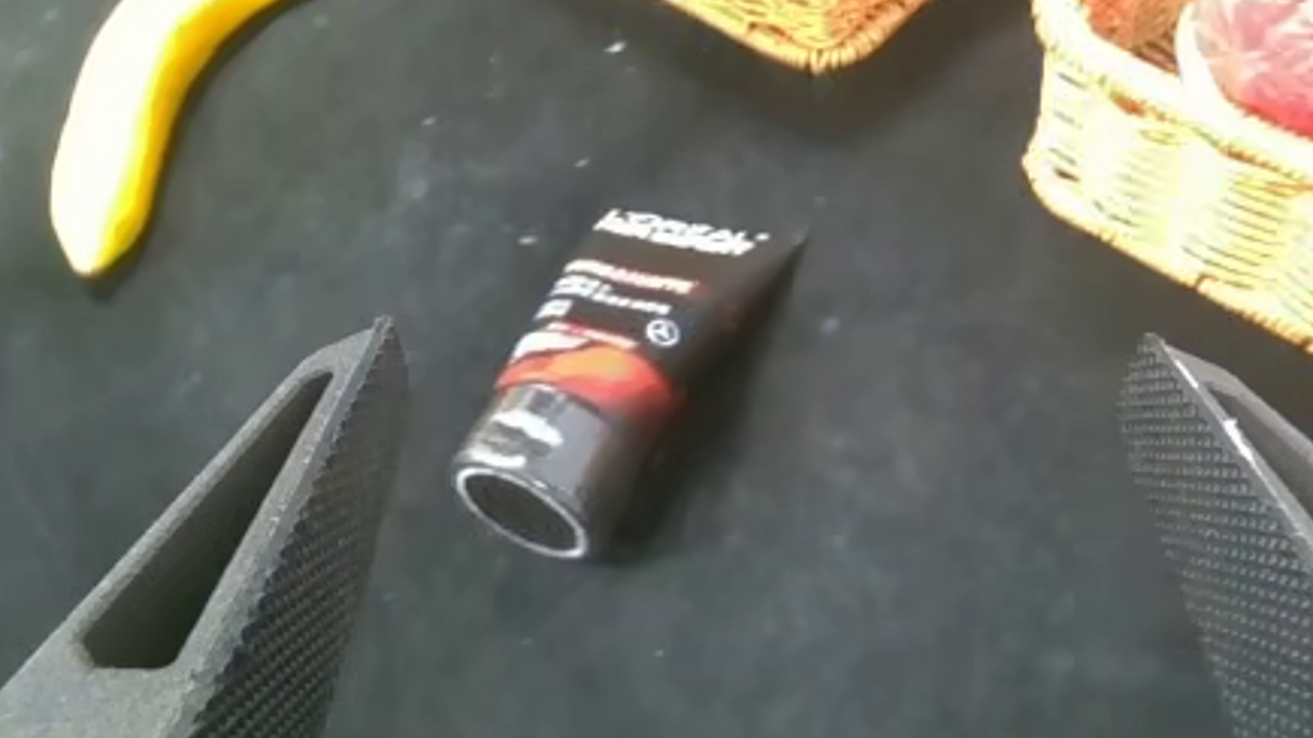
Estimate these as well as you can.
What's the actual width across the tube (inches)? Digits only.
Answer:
2.0
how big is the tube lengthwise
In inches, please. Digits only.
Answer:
4.7
